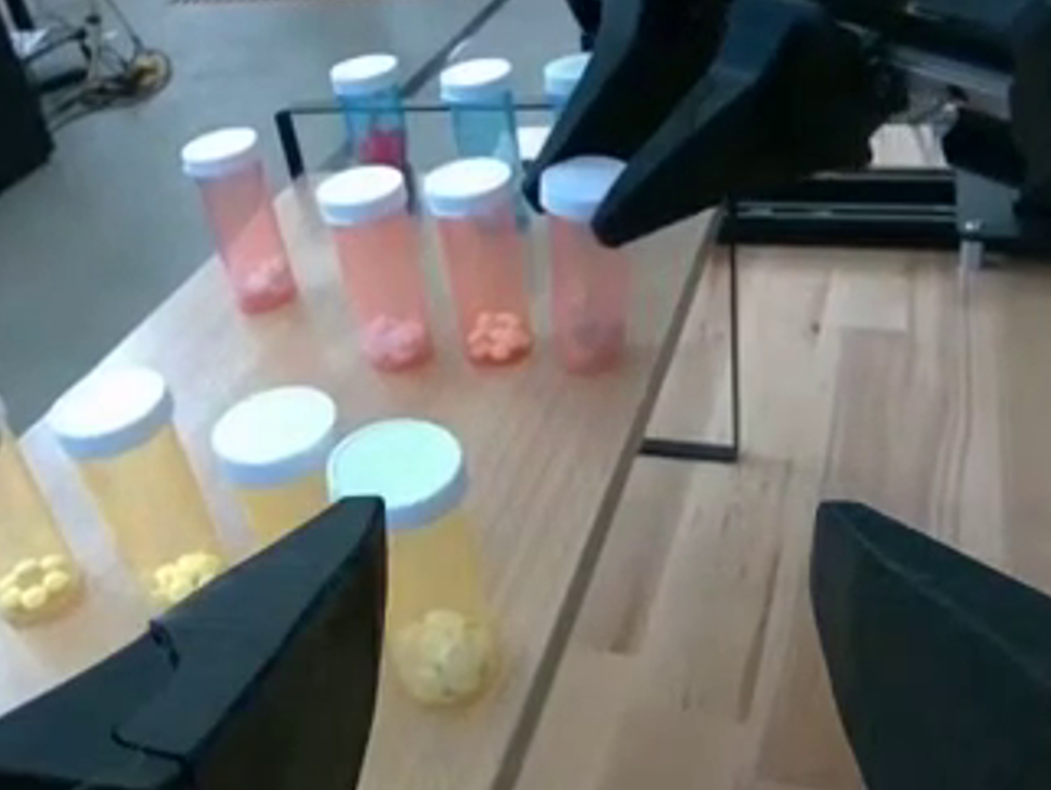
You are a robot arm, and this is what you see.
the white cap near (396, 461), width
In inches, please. 1 inch
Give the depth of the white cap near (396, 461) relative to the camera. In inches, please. 8 inches
